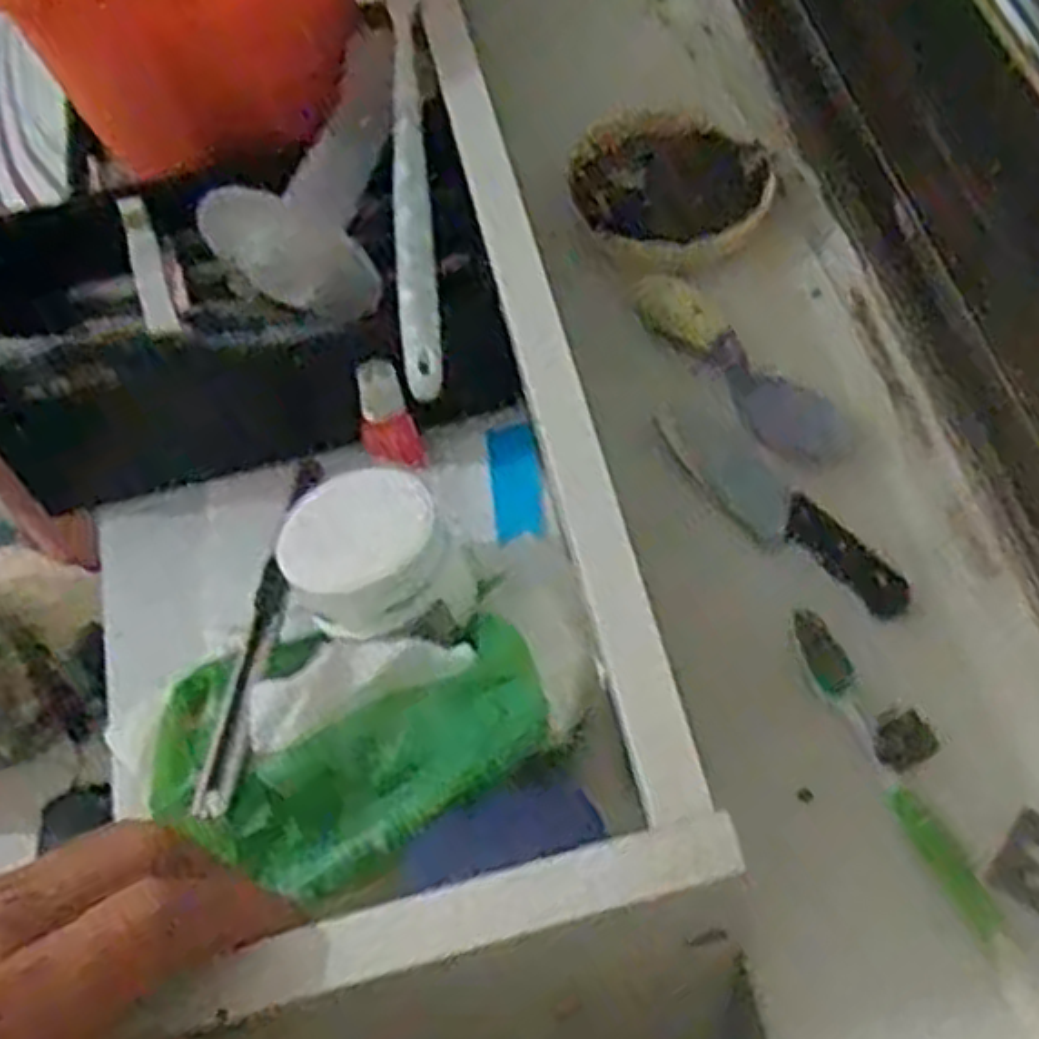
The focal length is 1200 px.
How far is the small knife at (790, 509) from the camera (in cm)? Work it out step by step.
Edges: (665, 413), (895, 618)
Actual size parallel to the image plane ≈ 10.8 cm
Size in pixels = √((895 − 665)² + (618 − 413)²) = 308 px
Depth = focal length × actual size ÷ size in pixels = 1200 × 10.8 ÷ 308 = 42.1 cm
